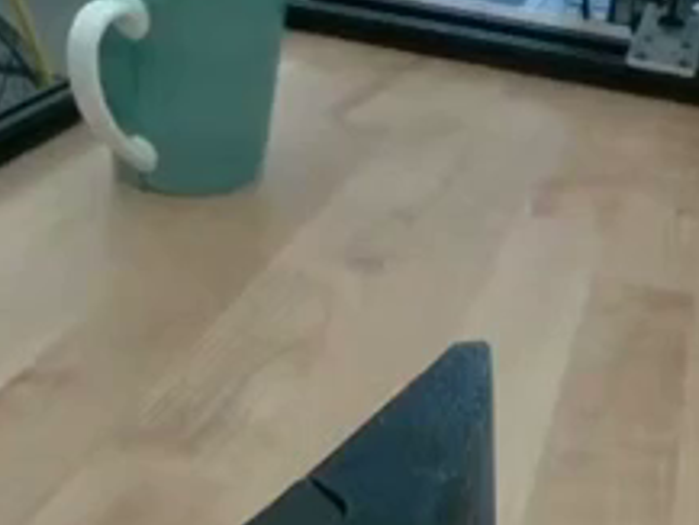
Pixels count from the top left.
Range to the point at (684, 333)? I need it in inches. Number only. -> 17.2
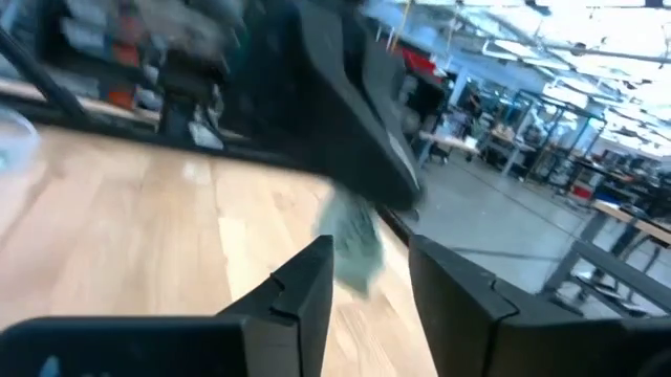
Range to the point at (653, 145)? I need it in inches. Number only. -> 175.8
